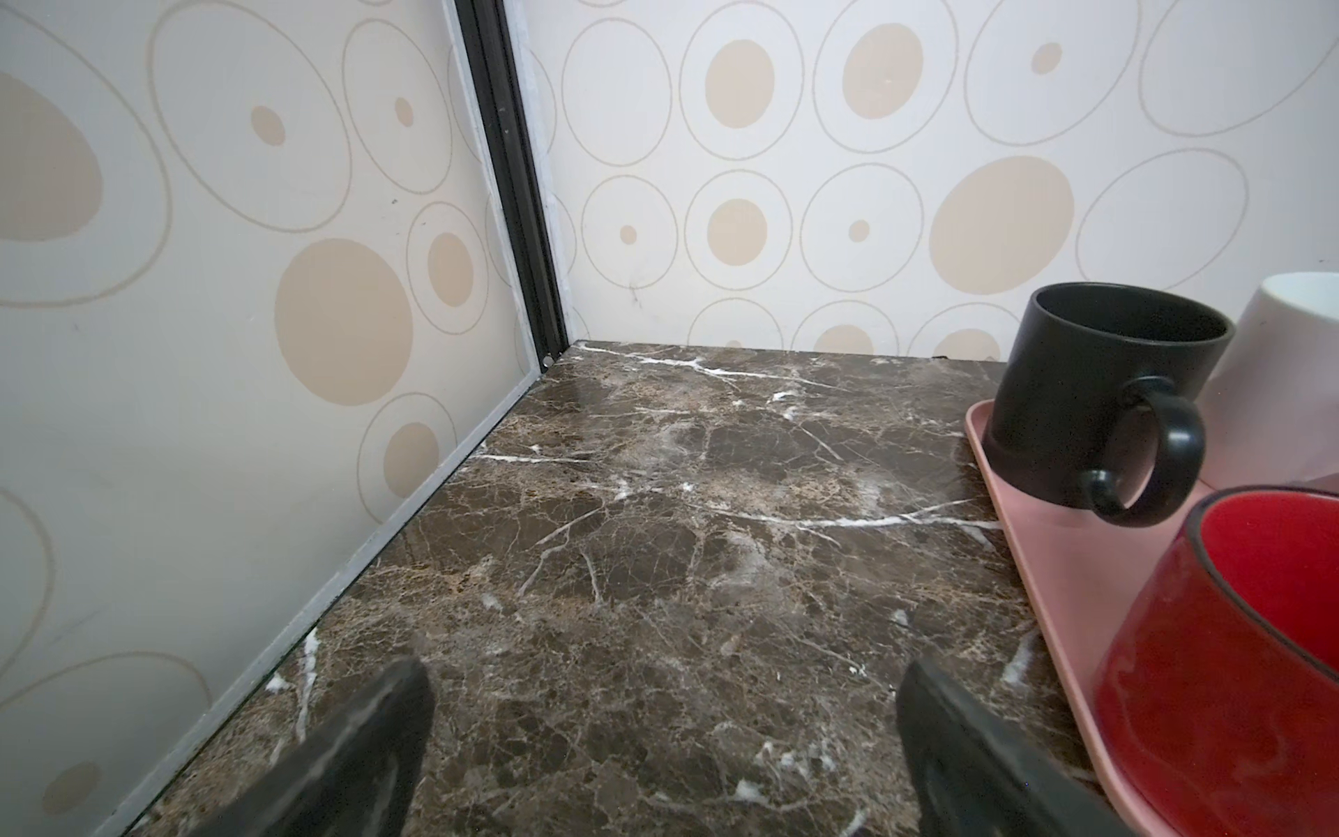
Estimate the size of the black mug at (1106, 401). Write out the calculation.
Physical size: about 12.1 cm
Edge pixels: (1075, 507), (1141, 288)
Size in the image = sqrt((1141 - 1075)^2 + (507 - 288)^2) = 229 px
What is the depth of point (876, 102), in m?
0.379
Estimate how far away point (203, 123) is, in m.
0.238
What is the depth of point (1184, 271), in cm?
38.2
